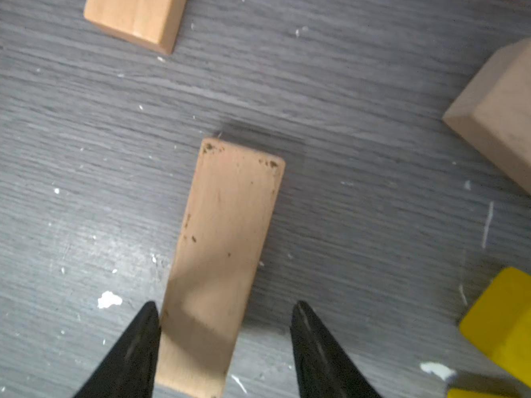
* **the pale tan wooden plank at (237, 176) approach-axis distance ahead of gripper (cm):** 1
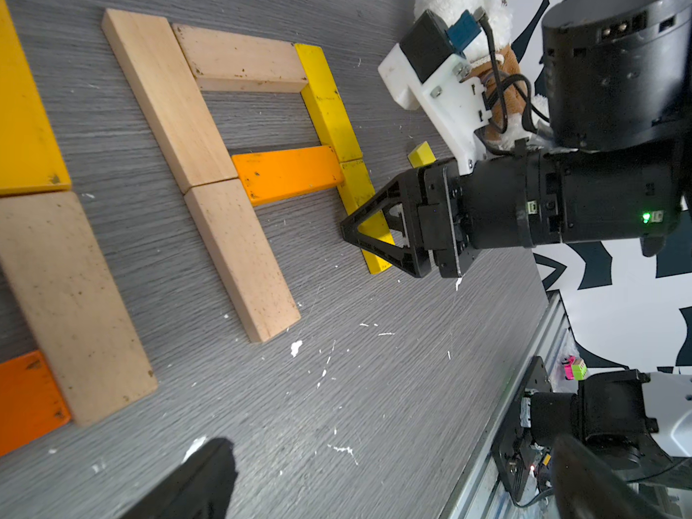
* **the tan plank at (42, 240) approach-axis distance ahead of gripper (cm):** 6
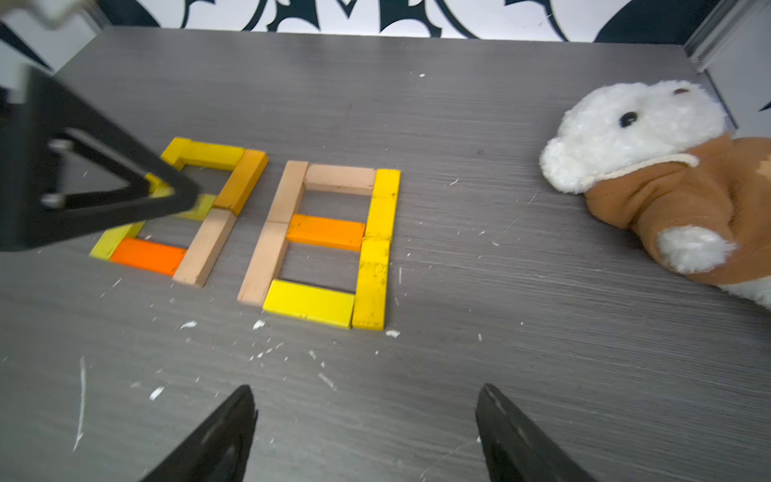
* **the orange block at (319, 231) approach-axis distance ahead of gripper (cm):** 21
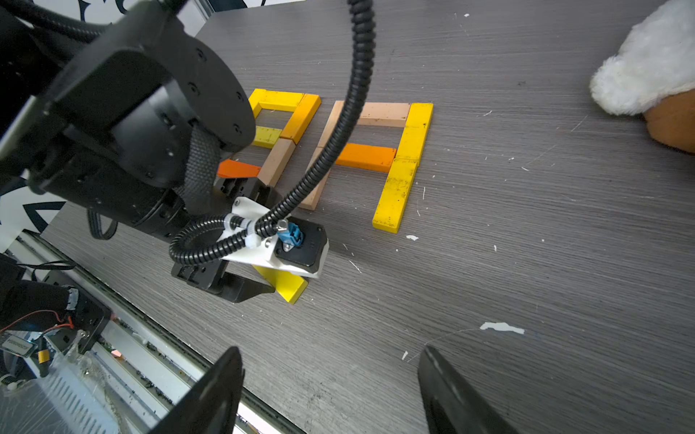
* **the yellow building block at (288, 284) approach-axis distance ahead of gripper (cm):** 15
